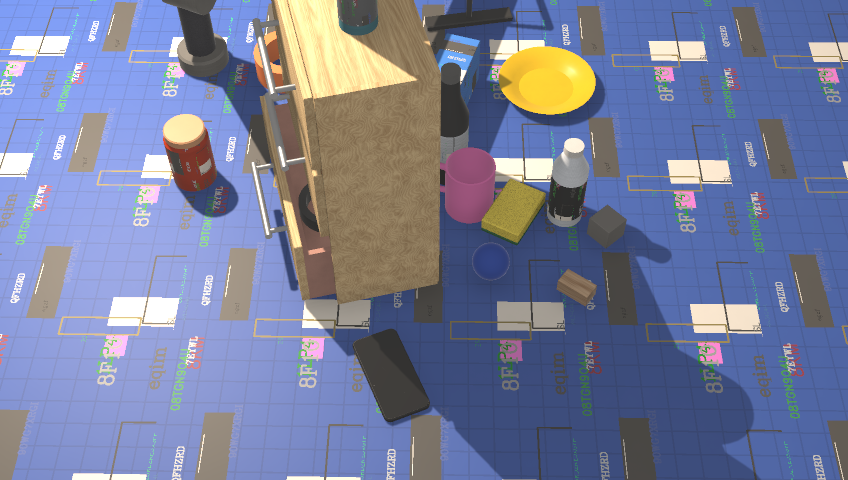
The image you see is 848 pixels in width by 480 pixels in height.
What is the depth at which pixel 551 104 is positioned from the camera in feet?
6.295

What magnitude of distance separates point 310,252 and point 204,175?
299mm

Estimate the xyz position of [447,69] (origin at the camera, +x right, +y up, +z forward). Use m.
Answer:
(0.035, 0.254, 1.648)

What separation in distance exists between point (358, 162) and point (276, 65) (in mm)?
553

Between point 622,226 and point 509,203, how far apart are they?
18.0cm

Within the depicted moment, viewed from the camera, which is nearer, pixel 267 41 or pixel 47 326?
pixel 47 326

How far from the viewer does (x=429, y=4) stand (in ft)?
6.846

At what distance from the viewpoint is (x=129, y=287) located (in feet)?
5.546

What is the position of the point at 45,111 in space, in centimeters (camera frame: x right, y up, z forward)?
(-65.7, 22.3, 192.0)

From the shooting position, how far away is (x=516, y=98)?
6.282 feet

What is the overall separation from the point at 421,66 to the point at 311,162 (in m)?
0.195

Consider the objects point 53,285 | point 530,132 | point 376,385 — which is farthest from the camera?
point 530,132

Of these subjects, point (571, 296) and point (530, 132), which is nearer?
point (571, 296)

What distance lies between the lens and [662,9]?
2075 mm

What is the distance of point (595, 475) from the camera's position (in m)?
1.496

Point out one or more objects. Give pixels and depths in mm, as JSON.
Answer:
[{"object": "mug", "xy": [468, 196], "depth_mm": 1711}, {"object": "phone", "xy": [391, 375], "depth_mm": 1584}]

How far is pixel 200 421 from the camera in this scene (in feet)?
5.083

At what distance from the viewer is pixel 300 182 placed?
1.802 m
